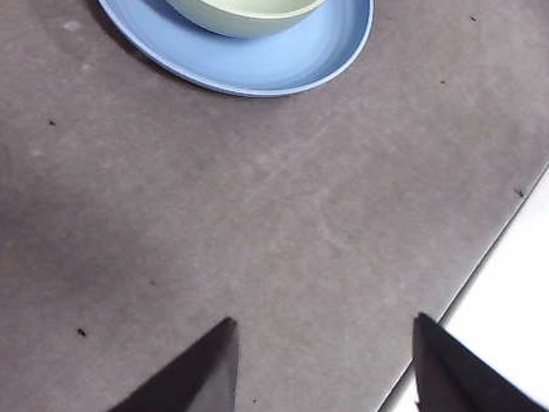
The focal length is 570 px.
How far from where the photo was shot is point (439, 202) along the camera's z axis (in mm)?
407

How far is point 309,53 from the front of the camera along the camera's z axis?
0.413 metres

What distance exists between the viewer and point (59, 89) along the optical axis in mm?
355

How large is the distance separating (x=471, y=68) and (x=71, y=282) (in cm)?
34.4

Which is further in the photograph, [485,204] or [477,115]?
[477,115]

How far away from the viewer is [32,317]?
30.8 cm

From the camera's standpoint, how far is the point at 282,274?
355 millimetres

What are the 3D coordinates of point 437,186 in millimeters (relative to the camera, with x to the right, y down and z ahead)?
(119, -14, 412)

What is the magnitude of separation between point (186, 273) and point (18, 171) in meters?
0.107

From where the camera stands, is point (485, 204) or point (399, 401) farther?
point (485, 204)

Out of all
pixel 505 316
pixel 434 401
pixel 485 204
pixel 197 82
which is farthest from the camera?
pixel 485 204

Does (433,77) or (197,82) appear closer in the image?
(197,82)

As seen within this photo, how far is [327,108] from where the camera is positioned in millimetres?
409

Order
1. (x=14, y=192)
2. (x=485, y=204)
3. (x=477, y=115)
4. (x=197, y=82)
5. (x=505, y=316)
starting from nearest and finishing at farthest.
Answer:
1. (x=14, y=192)
2. (x=197, y=82)
3. (x=505, y=316)
4. (x=485, y=204)
5. (x=477, y=115)

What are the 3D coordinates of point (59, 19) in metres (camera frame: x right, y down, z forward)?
(-0.133, -0.117, 0.372)

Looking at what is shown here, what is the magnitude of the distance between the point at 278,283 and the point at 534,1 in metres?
0.378

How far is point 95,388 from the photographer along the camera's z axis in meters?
0.305

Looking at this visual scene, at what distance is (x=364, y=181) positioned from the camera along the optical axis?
395 mm

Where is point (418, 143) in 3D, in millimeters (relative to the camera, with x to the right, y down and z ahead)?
(108, -47, 421)

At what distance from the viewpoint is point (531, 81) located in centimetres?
48.0

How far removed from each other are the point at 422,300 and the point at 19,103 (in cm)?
27.4

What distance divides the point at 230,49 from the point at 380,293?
0.193 m

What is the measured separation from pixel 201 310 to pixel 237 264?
0.035 meters
